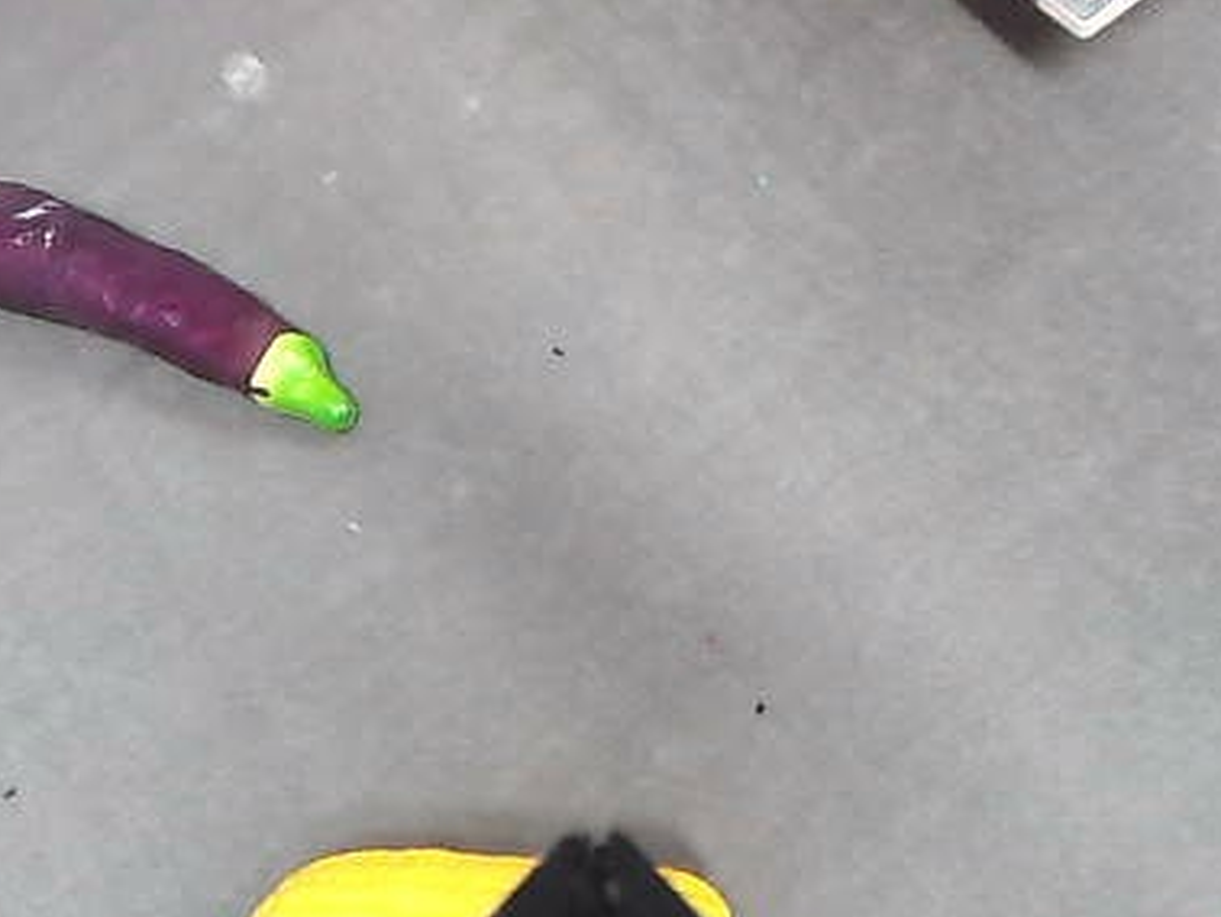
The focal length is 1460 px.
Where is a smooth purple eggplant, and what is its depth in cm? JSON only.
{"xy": [4, 243], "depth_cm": 48.0}
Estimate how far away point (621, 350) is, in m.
0.462
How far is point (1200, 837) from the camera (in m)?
0.375
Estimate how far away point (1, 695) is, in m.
0.470
